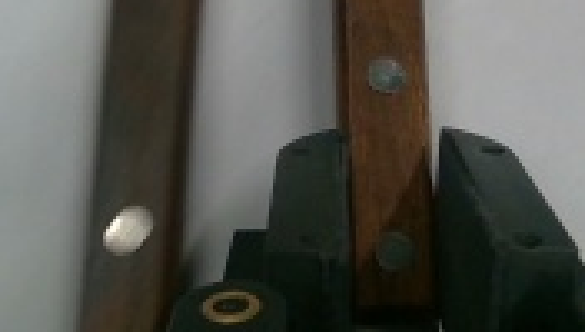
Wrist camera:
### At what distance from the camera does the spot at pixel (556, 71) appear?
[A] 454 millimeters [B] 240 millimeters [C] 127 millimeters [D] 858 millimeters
C

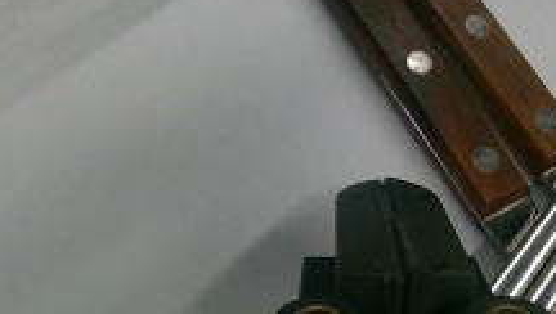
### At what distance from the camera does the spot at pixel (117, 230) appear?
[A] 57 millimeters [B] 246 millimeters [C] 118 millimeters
C

